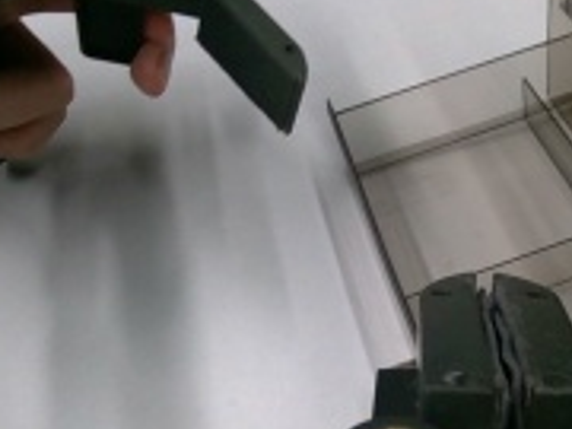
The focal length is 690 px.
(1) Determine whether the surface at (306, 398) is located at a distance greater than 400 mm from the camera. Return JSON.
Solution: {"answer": false}
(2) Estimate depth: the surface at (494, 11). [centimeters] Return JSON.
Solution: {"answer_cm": 29.3}
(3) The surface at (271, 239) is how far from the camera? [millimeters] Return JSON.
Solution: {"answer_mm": 236}
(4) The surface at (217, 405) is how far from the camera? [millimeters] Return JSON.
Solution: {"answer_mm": 196}
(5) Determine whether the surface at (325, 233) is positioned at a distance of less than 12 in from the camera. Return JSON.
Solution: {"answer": true}
